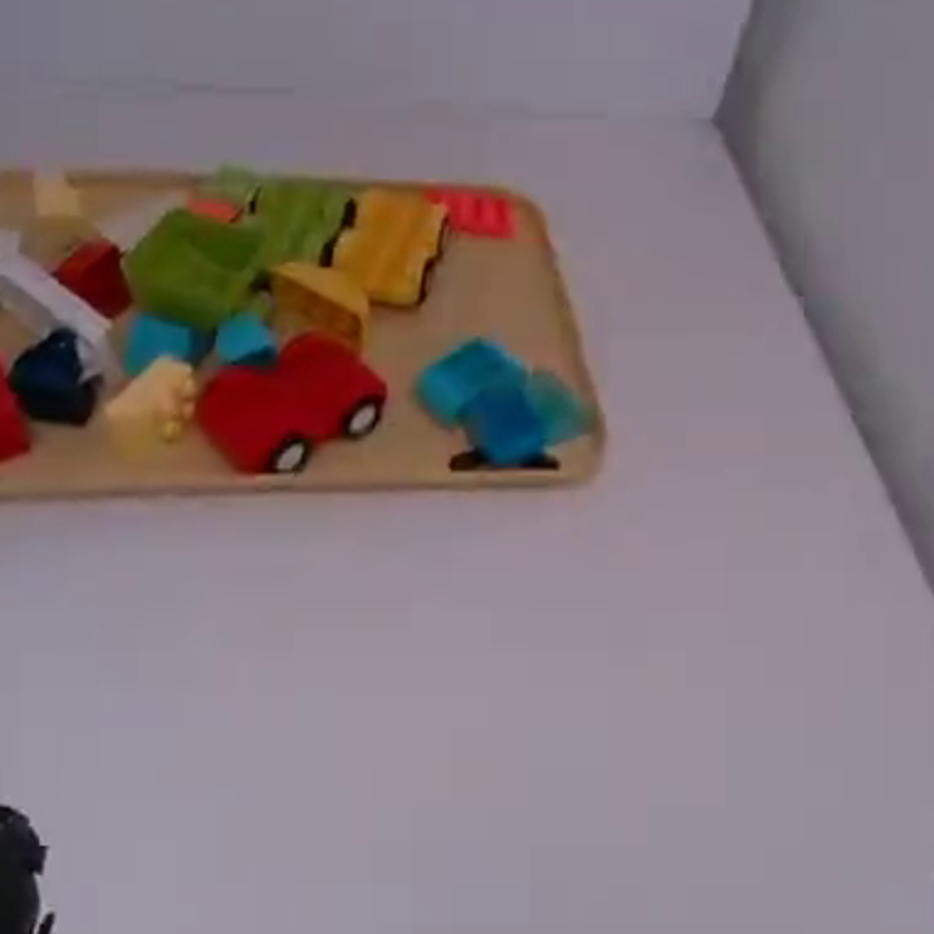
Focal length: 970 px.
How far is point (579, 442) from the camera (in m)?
0.546
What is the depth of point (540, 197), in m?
0.705
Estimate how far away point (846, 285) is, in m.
0.653
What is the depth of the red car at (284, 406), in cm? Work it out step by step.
True span ≈ 9.2 cm
Edges: (213, 444), (365, 365)
Span in pixels = √((365 - 213)² + (444 - 365)²) = 171 px
Depth = focal length · true span / span in pixels = 970 · 9.2 / 171 = 52.2 cm
